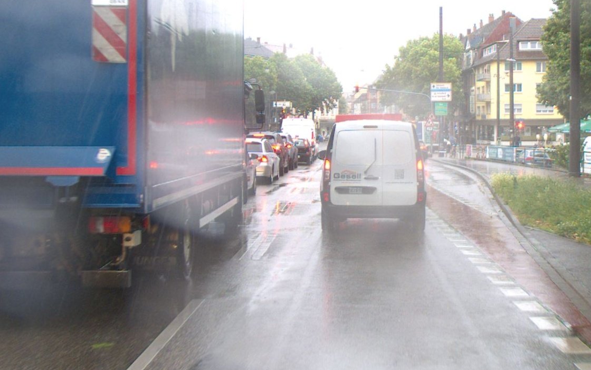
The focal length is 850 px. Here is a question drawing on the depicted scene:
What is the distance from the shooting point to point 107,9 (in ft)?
21.9

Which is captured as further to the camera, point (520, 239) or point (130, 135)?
point (520, 239)

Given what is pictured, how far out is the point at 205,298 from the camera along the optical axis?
22.1ft

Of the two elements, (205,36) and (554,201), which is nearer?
(205,36)

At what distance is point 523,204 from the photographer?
1689 centimetres

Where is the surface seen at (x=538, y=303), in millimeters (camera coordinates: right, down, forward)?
(2260, 1060, 7826)

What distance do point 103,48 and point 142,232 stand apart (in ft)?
4.83

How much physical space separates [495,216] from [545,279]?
773cm

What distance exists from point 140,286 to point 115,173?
843 mm

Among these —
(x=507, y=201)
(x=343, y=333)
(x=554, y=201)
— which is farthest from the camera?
(x=507, y=201)

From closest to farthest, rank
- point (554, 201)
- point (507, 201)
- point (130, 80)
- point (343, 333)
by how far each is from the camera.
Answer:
point (130, 80) < point (343, 333) < point (554, 201) < point (507, 201)

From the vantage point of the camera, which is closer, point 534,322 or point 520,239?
point 534,322

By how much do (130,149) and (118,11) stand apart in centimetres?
101

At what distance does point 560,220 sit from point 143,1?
33.6 feet

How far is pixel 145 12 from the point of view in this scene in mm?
6662

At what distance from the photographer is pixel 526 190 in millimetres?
17710

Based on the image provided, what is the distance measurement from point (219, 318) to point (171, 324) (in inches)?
14.3

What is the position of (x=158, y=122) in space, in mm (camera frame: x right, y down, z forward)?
(-1058, -465, 6740)

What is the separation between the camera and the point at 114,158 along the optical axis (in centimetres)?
676

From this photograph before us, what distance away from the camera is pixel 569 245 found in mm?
11870

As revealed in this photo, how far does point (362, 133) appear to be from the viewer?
13.5 metres

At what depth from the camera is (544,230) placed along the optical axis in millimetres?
13737

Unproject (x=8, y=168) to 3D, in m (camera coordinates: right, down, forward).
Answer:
(-2.14, -0.12, 6.69)
